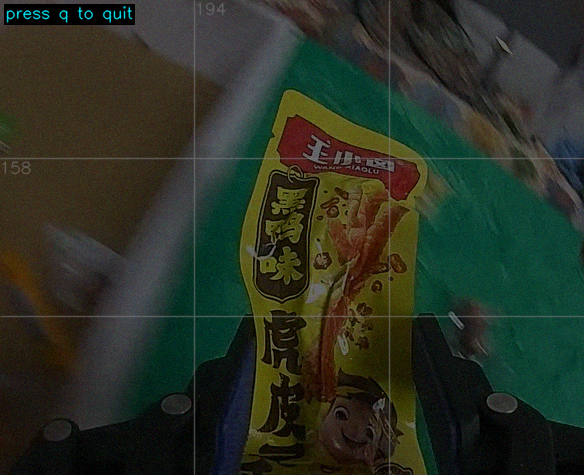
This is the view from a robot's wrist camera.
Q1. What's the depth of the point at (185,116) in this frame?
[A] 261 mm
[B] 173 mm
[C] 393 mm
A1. C

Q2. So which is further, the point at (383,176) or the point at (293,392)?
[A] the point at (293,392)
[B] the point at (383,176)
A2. B

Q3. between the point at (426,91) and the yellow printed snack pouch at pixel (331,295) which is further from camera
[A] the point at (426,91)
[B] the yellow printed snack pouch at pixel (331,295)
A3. A

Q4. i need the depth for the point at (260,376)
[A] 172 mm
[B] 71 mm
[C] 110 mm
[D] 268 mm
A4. C

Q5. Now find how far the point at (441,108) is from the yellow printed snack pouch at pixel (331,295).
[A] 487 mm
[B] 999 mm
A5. B

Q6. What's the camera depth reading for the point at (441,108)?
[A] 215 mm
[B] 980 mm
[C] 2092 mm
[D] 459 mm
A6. B

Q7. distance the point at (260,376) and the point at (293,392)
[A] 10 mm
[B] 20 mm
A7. A

